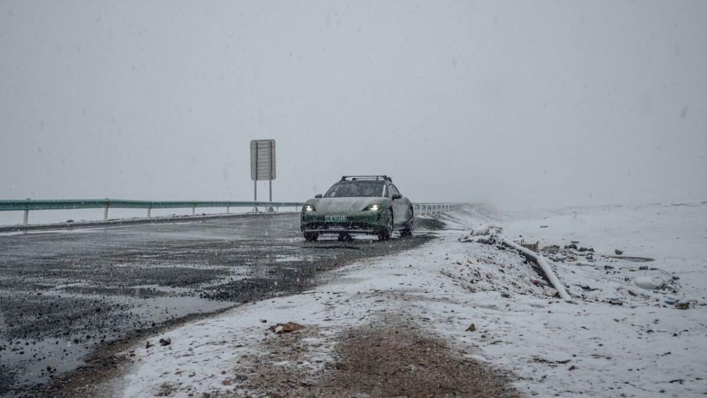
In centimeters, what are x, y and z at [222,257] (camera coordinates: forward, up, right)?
(893, -105, -236)

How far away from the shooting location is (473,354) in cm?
311

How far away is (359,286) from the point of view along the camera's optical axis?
5.38 meters

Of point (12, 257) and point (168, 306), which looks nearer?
point (168, 306)

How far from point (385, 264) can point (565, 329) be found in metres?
3.87

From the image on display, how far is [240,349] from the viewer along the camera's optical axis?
3.29 meters

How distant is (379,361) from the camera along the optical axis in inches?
119

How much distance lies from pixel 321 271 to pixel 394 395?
453 centimetres

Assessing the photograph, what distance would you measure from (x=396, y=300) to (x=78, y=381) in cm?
251

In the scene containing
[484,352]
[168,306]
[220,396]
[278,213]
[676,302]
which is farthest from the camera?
[278,213]

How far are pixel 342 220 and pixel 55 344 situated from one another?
8383mm

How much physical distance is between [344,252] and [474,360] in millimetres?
6881

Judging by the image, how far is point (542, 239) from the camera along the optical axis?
18.4 metres

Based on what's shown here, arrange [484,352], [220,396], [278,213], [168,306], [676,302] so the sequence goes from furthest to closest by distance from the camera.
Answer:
[278,213], [676,302], [168,306], [484,352], [220,396]

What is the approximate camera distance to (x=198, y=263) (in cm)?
805

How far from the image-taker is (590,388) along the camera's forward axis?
8.40 feet

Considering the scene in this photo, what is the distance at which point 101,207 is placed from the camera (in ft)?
68.7

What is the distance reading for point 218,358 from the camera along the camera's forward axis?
3143 millimetres

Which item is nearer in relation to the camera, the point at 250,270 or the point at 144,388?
the point at 144,388

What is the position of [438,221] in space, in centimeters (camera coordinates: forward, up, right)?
(2620, -122, 451)

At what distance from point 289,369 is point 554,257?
410 inches

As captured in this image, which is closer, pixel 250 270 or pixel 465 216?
pixel 250 270

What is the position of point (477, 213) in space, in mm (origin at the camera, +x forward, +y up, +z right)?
(56062, -1671, 14070)
